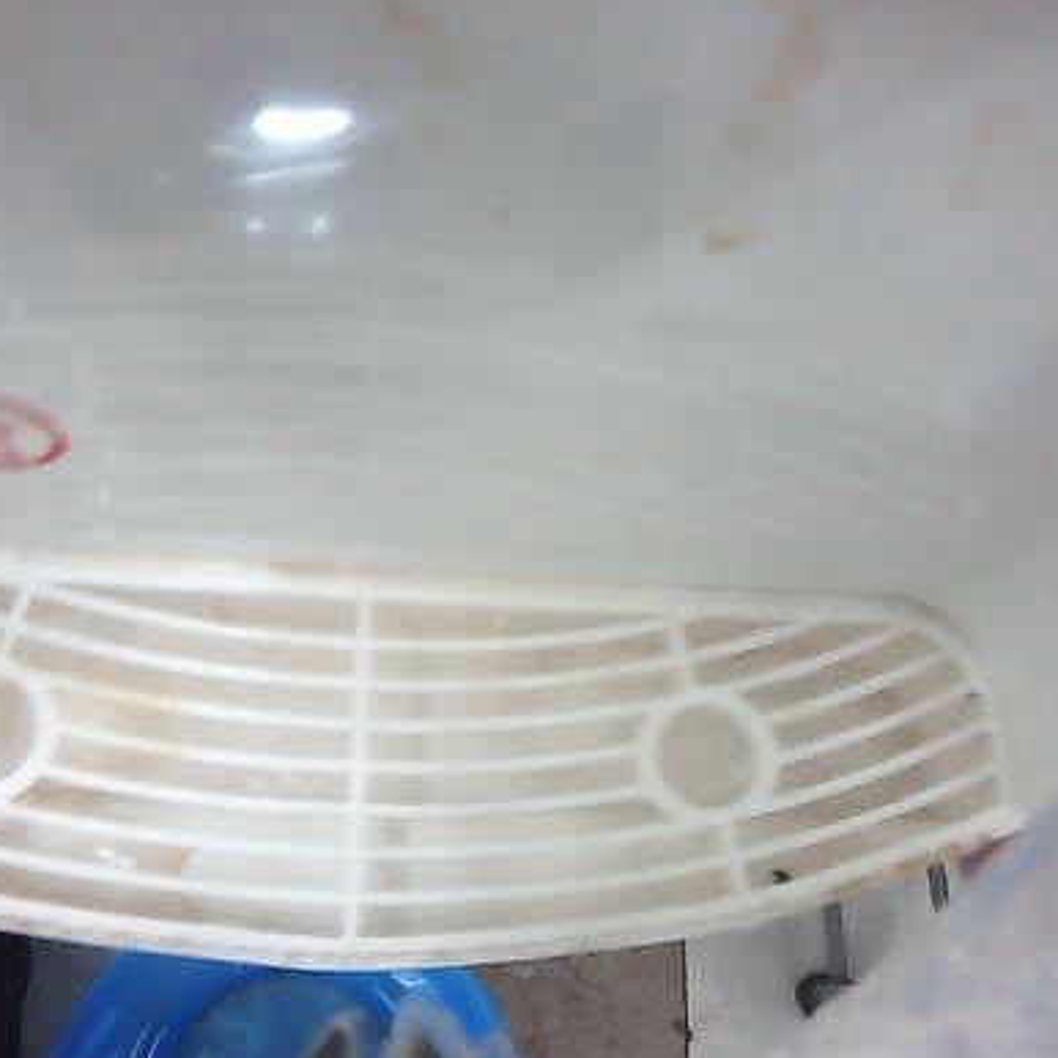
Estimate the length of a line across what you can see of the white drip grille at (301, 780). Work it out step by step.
Actual size ≈ 6.4 cm
Edge pixels: (291, 963), (314, 572)
Size in pixels = sqrt((314 - 291)^2 + (963 - 572)^2) = 392 px
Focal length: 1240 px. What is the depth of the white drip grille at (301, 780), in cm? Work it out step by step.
Distance = focal length * actual size / size in pixels = 1240 * 6.4 / 392 = 20.2 cm
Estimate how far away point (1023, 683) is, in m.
0.210
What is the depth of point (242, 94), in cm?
9.9
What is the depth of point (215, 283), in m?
0.125
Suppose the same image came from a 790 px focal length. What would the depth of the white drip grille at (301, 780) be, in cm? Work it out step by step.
Distance = focal length * actual size / size in pixels = 790 * 6.4 / 392 = 12.9 cm
